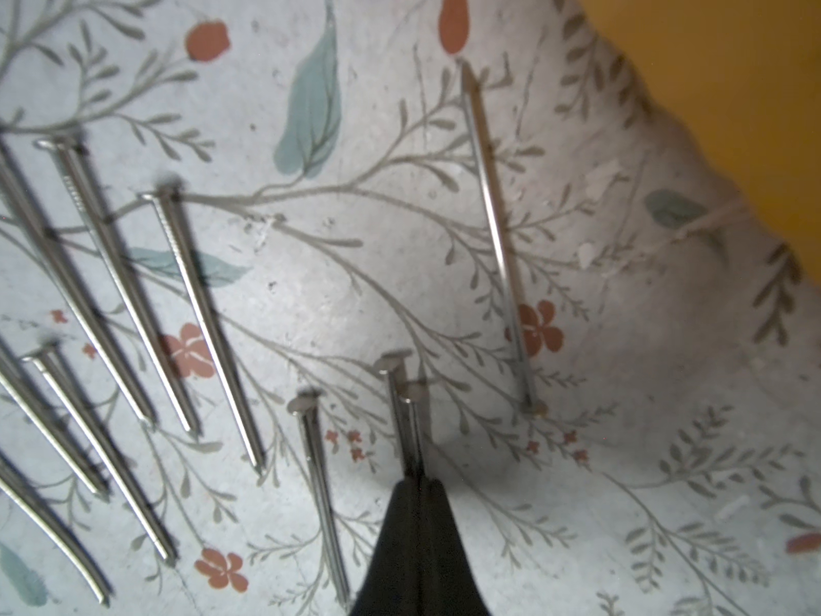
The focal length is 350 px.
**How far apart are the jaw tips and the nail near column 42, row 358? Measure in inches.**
4.2 inches

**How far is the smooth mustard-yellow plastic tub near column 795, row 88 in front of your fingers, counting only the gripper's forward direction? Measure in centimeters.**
1.1 centimeters

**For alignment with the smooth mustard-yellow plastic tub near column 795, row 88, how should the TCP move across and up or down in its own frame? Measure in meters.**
0.068 meters right and 0.092 meters up

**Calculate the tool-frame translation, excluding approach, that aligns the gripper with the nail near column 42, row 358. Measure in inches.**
3.9 inches left and 1.4 inches up

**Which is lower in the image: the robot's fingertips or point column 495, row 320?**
the robot's fingertips

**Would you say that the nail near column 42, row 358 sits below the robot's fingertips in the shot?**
no

